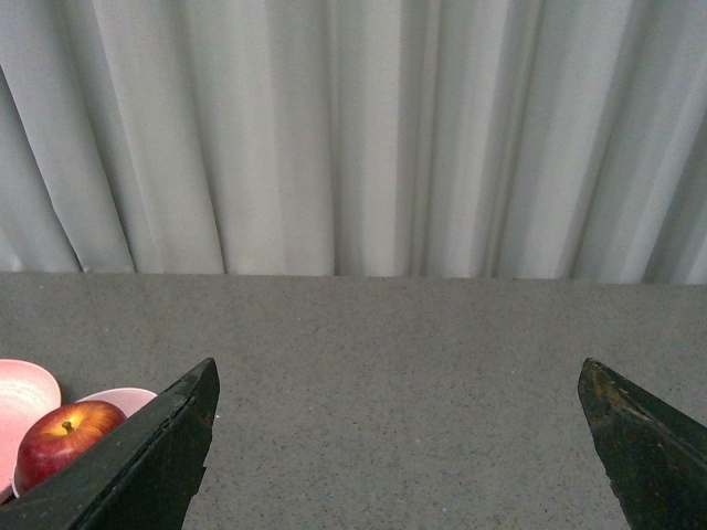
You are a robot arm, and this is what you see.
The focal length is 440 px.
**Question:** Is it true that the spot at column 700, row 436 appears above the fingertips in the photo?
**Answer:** Nope

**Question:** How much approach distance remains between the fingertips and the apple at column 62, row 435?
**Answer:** 13.9 cm

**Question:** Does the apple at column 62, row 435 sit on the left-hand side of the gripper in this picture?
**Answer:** Yep

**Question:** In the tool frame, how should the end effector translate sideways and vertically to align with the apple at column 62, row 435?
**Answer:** Left: 22.2 cm, down: 19.5 cm

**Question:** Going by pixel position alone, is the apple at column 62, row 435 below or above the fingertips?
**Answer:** Below

